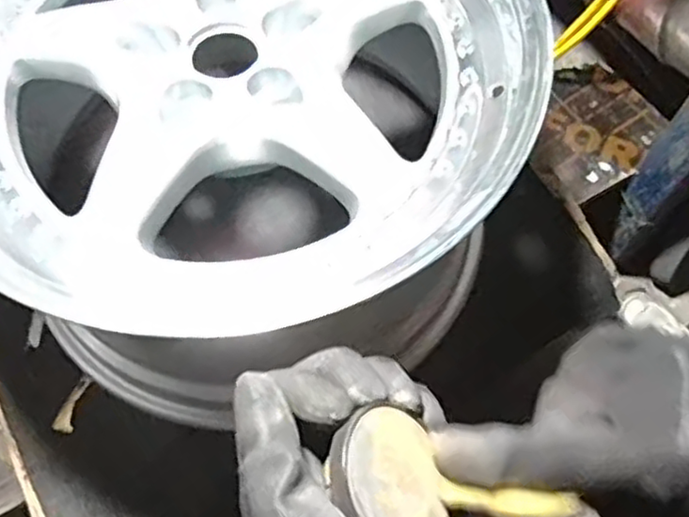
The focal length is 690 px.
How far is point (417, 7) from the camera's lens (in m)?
0.57

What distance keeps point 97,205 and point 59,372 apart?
0.840 feet

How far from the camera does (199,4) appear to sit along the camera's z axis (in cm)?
57.1

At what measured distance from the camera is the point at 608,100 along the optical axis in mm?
830

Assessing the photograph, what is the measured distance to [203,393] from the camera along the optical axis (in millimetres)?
633

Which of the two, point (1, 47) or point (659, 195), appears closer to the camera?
point (1, 47)

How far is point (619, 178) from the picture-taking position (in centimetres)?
78.3

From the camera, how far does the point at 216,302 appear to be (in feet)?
1.47

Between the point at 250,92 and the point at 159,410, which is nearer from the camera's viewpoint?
the point at 250,92

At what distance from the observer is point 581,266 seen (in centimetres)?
72.9

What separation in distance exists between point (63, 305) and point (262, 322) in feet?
0.41

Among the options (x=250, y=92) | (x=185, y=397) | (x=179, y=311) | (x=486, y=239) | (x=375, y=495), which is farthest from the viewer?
(x=486, y=239)

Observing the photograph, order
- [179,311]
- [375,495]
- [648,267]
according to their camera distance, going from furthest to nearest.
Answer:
1. [648,267]
2. [179,311]
3. [375,495]

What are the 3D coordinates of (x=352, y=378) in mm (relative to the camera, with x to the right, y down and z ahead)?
(3, 47, 269)

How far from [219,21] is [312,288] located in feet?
0.83

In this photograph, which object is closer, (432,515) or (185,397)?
(432,515)

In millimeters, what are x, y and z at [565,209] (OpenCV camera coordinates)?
(232, -52, 729)

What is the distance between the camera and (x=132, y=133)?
506 millimetres

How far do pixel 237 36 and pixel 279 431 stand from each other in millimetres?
396

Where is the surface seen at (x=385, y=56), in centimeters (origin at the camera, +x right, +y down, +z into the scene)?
(4.6, -22.7, 77.6)

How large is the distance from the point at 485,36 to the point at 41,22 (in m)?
0.37

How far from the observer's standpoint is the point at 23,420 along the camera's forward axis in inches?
25.38

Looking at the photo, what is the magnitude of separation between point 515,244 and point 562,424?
475 mm
